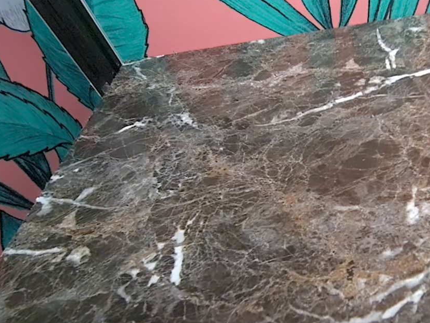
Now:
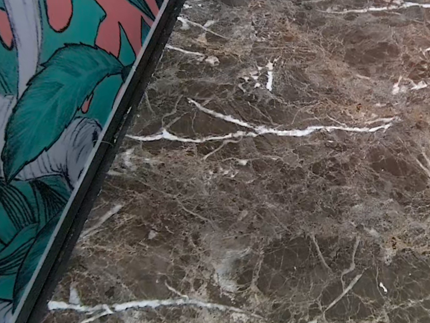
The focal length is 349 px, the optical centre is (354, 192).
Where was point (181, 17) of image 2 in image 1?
[44, 196]
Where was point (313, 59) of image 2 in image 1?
[256, 202]
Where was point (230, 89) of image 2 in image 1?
[101, 303]
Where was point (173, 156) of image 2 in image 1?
out of view
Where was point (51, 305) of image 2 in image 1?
out of view
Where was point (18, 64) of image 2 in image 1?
out of view
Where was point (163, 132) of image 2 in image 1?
out of view
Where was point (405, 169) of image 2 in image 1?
out of view
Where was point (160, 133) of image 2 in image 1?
out of view
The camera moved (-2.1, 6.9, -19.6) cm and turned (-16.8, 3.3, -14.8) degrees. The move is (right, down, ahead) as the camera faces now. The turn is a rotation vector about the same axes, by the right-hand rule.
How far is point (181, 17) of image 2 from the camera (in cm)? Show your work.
Match in image 1: (44, 196)
Lens distortion: small, but non-square pixels can throw off triangulation
Depth by eye ≈ 42.6 cm
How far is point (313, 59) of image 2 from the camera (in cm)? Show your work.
Match in image 1: (256, 202)
Lens distortion: small, but non-square pixels can throw off triangulation
Depth by eye ≈ 41.3 cm
